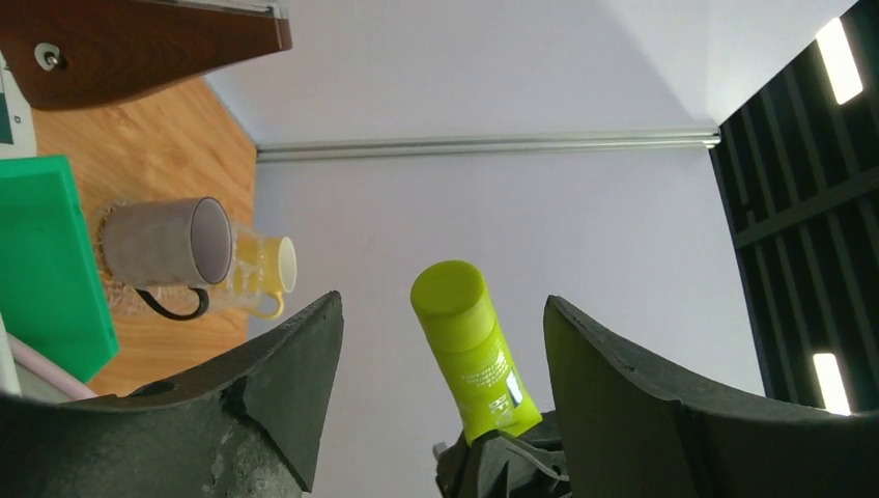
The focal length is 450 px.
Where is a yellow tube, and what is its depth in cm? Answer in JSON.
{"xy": [450, 296], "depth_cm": 16.4}
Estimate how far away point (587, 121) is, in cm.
90.2
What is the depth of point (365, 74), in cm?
70.0
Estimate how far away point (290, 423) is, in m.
0.095
